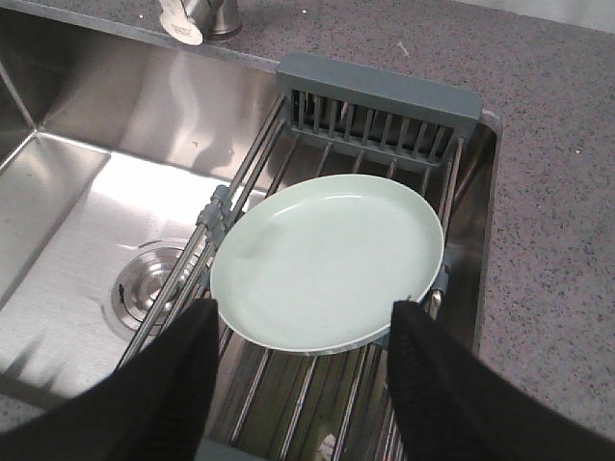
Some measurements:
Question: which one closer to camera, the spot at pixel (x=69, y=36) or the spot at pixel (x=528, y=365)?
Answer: spot at pixel (x=528, y=365)

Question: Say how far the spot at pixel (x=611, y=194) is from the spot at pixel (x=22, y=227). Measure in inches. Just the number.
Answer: 24.5

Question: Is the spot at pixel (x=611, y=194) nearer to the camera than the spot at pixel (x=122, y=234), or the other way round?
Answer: spot at pixel (x=611, y=194)

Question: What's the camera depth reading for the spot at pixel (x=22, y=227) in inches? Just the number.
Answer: 22.8

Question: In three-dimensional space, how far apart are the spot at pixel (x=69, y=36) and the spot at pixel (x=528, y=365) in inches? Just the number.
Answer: 20.9

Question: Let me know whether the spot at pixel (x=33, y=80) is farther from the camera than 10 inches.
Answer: Yes.

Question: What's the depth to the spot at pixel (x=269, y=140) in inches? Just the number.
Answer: 18.1

